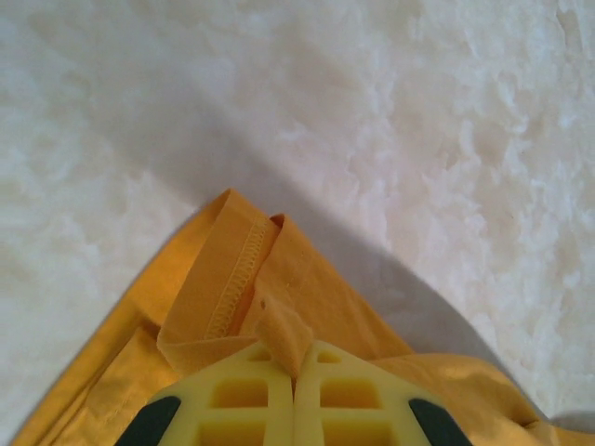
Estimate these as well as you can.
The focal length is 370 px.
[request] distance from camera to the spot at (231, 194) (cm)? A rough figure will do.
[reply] around 18 centimetres
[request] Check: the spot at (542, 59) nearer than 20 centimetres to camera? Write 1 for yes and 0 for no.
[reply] 0
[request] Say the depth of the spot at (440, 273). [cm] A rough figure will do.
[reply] around 25 centimetres
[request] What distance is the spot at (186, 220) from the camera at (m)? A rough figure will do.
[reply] around 0.17 metres
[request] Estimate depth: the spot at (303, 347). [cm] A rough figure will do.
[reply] around 8 centimetres
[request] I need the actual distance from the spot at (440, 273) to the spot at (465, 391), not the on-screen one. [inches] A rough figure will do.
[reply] around 3 inches
